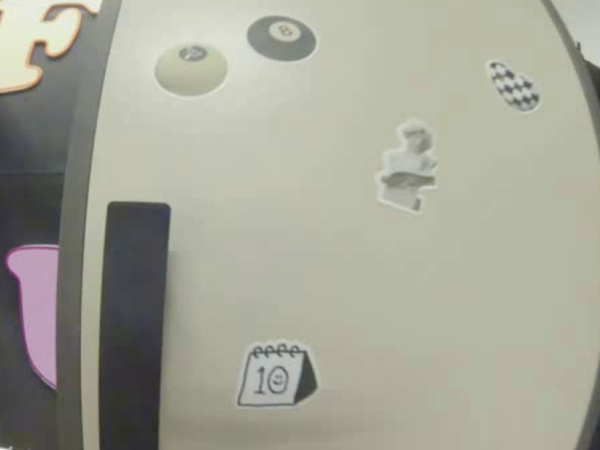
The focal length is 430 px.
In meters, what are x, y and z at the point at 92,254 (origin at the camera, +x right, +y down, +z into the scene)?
(-0.104, 0.014, 0.201)

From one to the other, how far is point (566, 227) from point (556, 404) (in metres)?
0.134

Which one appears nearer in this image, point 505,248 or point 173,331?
point 173,331

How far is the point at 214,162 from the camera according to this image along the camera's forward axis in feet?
0.704

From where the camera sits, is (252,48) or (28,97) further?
(28,97)

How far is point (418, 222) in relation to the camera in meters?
0.230

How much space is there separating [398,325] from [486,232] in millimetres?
82

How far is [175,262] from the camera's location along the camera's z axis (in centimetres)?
20.5

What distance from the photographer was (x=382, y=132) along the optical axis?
0.234 meters

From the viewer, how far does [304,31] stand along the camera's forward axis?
237 mm

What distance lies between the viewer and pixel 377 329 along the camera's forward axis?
21.9 cm

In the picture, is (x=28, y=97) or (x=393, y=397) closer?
(x=393, y=397)

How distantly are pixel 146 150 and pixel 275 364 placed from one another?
0.141 m

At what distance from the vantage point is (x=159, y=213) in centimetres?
19.9

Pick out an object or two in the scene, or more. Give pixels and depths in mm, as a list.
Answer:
- dark vertical handle [134,332]: 192 mm
- cabinet [348,254]: 221 mm

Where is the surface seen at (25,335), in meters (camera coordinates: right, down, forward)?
(-0.425, 0.182, 0.560)

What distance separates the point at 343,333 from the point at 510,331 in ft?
0.356

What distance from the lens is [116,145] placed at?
0.683 feet
